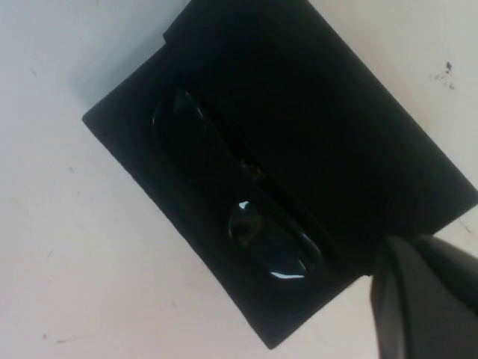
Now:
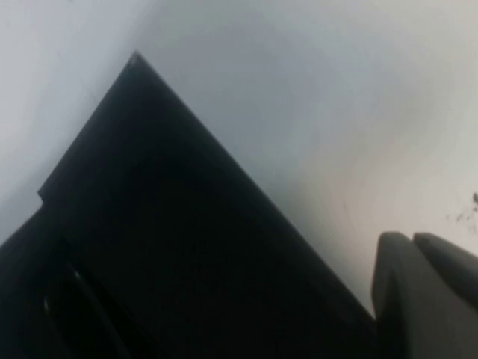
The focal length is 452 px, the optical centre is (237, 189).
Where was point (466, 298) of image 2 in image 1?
on the gripper
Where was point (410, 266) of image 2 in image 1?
on the gripper
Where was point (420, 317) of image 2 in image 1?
on the gripper
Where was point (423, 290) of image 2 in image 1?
on the gripper
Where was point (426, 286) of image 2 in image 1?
on the gripper
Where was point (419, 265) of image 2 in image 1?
on the gripper
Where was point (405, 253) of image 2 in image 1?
on the gripper
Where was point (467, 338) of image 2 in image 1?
on the gripper
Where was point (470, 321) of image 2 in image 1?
on the gripper
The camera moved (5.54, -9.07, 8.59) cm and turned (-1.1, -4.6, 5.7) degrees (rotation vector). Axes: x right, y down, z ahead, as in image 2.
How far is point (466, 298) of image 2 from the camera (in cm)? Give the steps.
Same point in image 1: it moves with the camera, so can't triangulate
Depth ≈ 8.8 cm
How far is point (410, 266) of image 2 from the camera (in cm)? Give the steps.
Same point in image 1: it moves with the camera, so can't triangulate
Depth ≈ 9.7 cm
